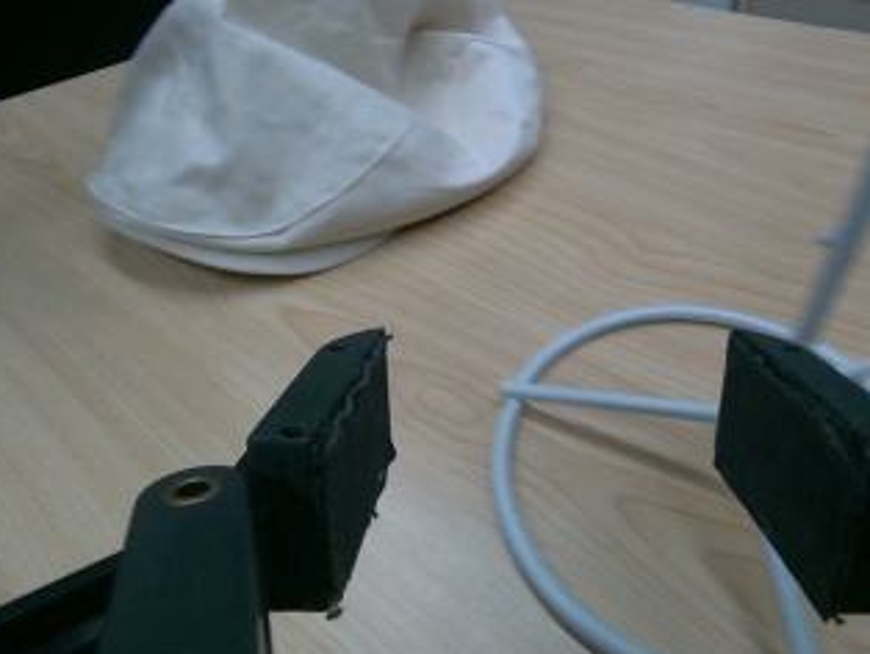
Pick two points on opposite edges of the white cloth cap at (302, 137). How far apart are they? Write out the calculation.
Physical size ~ 20.3 cm
Opposite edges: (112, 137), (538, 137)
Apparent size = 538 - 112 = 426 px
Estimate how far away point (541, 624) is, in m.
0.154
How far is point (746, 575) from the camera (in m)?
0.161
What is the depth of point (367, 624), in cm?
15.5
